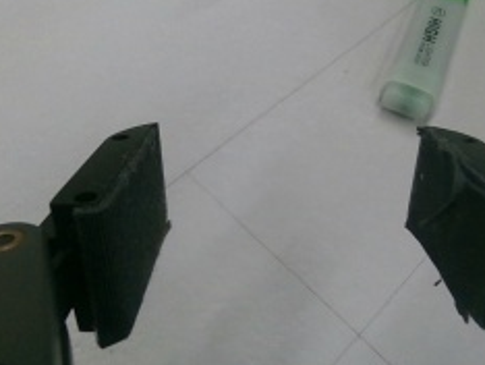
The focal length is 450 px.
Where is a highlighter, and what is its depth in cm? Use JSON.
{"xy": [409, 92], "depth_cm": 19.7}
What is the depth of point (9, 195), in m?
0.175
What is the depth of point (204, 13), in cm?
23.2
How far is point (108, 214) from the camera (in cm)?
7.9
